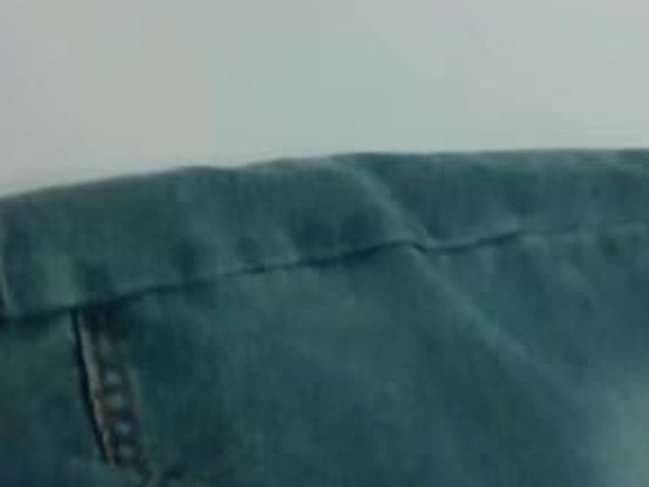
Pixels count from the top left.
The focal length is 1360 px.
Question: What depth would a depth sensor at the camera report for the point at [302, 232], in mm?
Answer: It's about 353 mm away.

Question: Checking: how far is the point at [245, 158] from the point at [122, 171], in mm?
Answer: The distance is about 43 mm.

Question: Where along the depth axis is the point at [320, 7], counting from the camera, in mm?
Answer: It's 445 mm away.

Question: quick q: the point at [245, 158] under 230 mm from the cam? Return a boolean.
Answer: False

